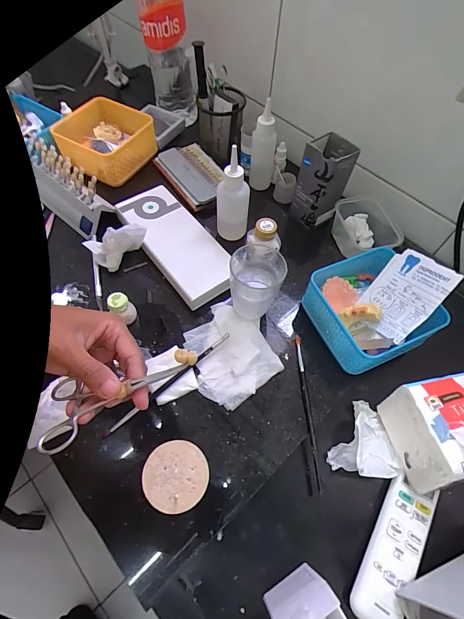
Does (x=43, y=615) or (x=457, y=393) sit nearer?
(x=457, y=393)

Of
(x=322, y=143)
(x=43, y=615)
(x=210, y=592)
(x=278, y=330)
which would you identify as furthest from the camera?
(x=43, y=615)

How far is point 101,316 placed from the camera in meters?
0.293

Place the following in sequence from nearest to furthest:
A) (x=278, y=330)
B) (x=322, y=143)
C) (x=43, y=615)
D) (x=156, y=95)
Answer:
(x=278, y=330)
(x=322, y=143)
(x=156, y=95)
(x=43, y=615)

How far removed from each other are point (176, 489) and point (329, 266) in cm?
31.7

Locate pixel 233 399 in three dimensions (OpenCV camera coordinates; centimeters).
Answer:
(0.2, 10.9, 39.6)

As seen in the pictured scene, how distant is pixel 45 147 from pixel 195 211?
249mm

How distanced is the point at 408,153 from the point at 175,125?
0.450m

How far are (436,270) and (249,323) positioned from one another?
23.5 cm

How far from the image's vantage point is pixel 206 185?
1.823ft

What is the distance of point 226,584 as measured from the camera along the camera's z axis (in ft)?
1.080

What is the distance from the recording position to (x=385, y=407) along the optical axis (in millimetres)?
381

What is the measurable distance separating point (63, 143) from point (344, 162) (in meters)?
0.458

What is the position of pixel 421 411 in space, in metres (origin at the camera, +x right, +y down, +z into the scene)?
(0.192, 0.104, 0.330)

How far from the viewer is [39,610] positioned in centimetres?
83.5

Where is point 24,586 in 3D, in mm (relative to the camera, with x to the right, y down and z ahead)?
(-541, 724, 851)

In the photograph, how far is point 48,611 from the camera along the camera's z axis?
2.761ft

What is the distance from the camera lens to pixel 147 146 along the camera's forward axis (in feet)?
2.005

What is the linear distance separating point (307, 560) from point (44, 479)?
99.7 centimetres

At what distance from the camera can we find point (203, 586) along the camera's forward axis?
12.89 inches

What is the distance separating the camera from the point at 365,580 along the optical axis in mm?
316

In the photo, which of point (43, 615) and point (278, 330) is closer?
point (278, 330)

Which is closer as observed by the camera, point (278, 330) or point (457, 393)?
point (457, 393)
